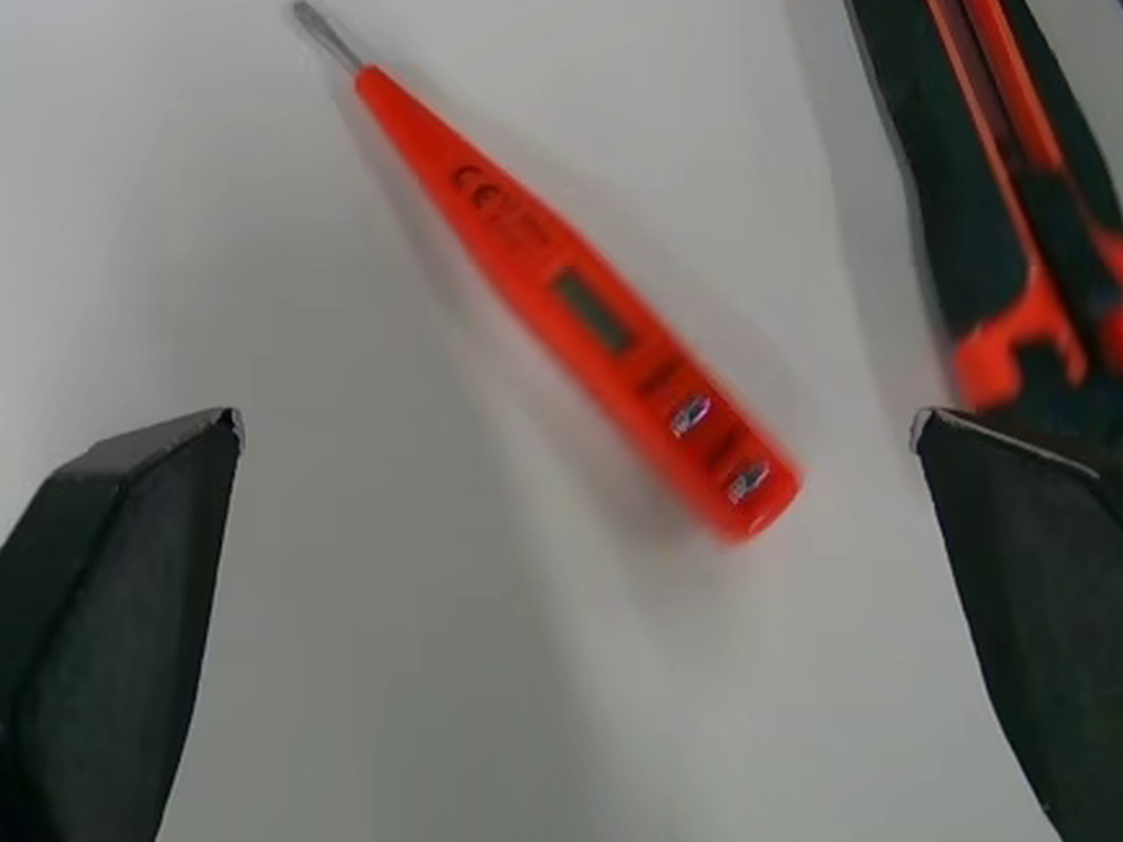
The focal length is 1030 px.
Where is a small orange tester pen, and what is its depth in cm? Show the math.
Pixel: (651, 388)
Edge pixels: (295, 3), (774, 521)
Size in the image = √((774 − 295)² + (521 − 3)²) = 706 px
Actual size ≈ 11.7 cm
Distance = focal length × actual size / size in the image = 1030 × 11.7 / 706 = 17.1 cm
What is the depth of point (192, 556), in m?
0.089
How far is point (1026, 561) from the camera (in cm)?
8.4
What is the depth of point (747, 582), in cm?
16.9
